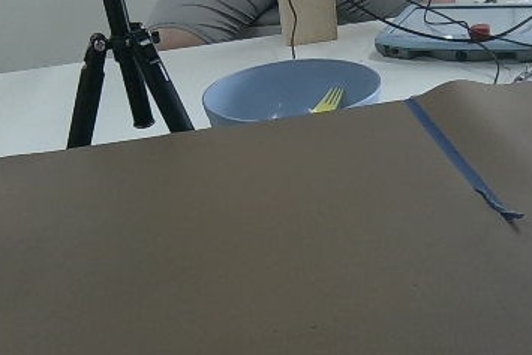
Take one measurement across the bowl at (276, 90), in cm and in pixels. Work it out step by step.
True size ≈ 19.7 cm
Edges: (202, 101), (379, 75)
Apparent size = √((379 − 202)² + (101 − 75)²) = 179 px
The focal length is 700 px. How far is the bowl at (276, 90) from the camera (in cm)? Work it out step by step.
Distance from the camera = focal length × true size ÷ apparent size = 700 × 19.7 ÷ 179 = 77.0 cm
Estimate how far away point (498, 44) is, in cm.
102.6
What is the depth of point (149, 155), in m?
0.624
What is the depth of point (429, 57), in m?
1.092
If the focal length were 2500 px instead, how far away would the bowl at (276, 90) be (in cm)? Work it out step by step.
Distance from the camera = focal length × true size ÷ apparent size = 2500 × 19.7 ÷ 179 = 275.1 cm
